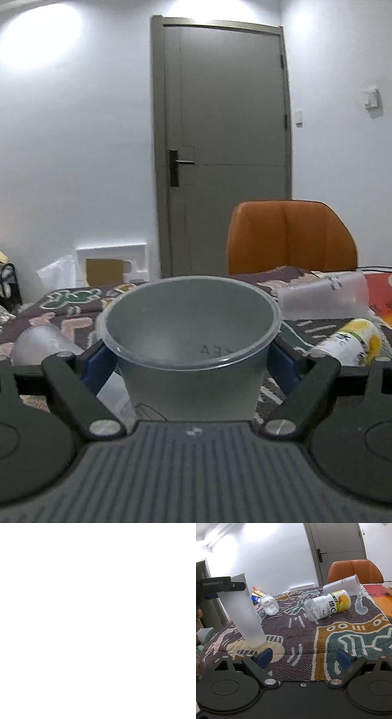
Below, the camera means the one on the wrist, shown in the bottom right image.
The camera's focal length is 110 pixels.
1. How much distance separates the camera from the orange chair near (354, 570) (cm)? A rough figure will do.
approximately 75 centimetres
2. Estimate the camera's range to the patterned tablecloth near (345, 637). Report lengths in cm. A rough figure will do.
approximately 21 centimetres
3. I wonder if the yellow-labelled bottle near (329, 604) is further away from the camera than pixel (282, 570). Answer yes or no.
no
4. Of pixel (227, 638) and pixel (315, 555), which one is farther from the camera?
pixel (315, 555)
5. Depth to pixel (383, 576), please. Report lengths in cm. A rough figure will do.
approximately 95 centimetres
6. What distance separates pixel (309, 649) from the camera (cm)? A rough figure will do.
approximately 22 centimetres
